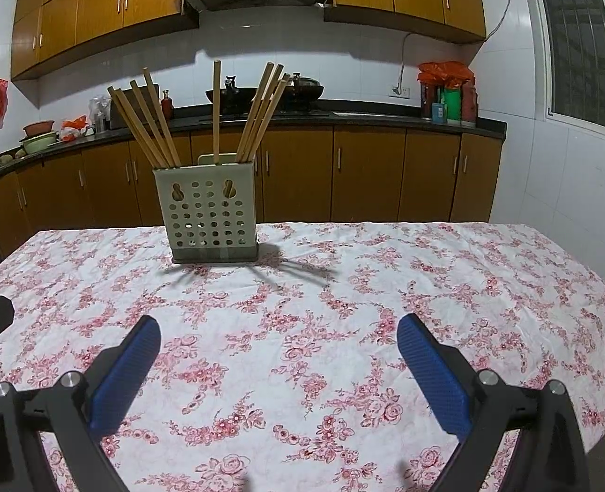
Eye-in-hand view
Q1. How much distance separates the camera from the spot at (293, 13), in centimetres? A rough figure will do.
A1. 155

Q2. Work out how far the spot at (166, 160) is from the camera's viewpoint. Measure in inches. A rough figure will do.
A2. 13

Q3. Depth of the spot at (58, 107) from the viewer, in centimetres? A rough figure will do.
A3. 159

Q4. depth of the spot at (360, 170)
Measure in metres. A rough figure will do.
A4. 1.55

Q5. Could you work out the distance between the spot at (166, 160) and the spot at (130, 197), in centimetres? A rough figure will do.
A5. 146

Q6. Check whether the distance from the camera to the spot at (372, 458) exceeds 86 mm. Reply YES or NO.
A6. YES

